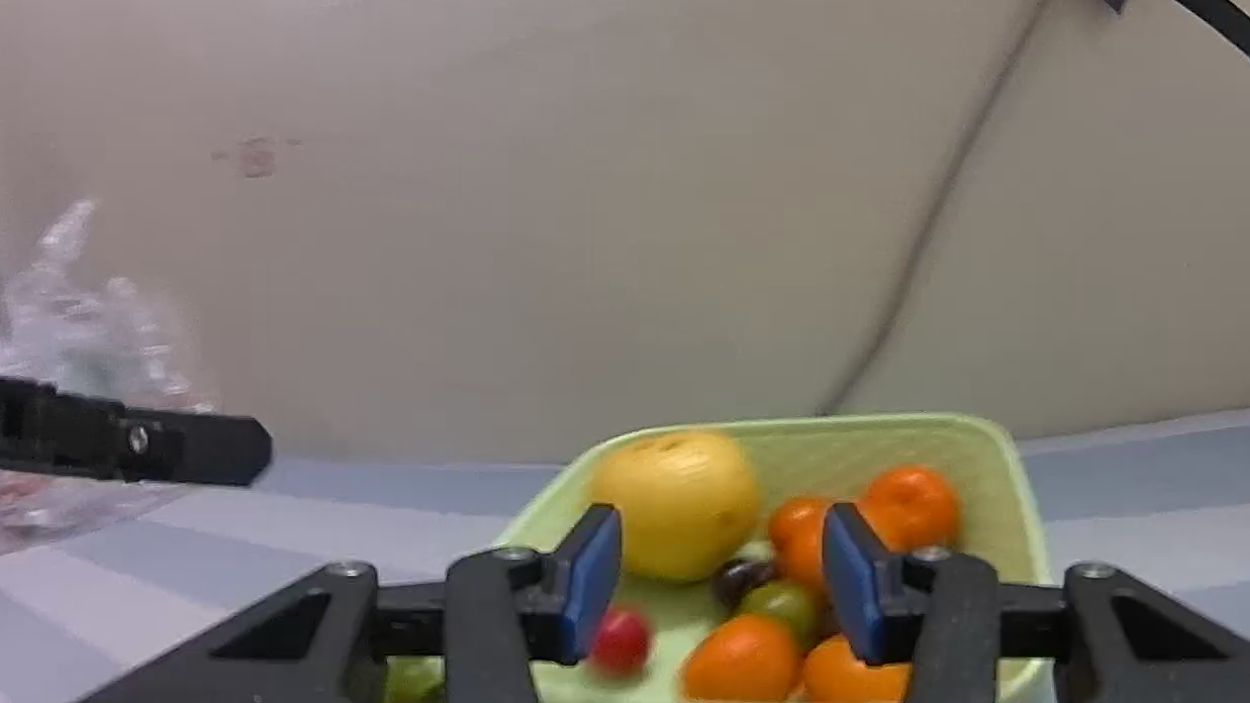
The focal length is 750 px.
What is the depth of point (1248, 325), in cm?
33.2
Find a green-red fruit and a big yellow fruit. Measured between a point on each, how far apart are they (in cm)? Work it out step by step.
Green-red fruit: at (779, 601), depth ≈ 23.1 cm
Big yellow fruit: at (682, 508), depth ≈ 26.5 cm
Difference across the image ≈ 4.0 cm
Depth difference = 26.5 - 23.1 = 3.4 cm
Distance = √(difference across the image² + depth difference²) = √(4.0² + 3.4²) = 5.2 cm
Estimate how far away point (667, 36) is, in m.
0.349
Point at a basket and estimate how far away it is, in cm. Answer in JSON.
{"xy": [1026, 504], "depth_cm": 21.6}
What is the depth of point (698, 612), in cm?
27.2
